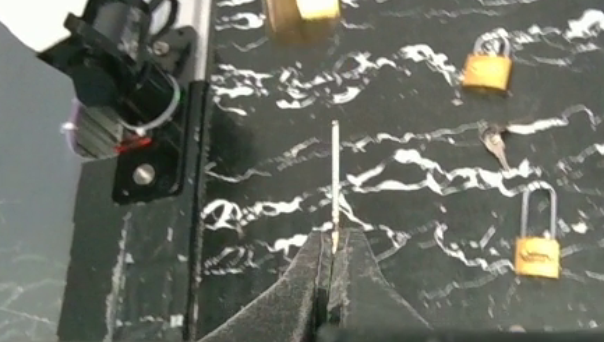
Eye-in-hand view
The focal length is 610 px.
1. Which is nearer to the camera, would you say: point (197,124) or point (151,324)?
Point (151,324)
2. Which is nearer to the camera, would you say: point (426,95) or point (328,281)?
Point (328,281)
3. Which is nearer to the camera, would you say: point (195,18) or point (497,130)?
Point (497,130)
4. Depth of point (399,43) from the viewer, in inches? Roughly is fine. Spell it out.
Twenty-two inches
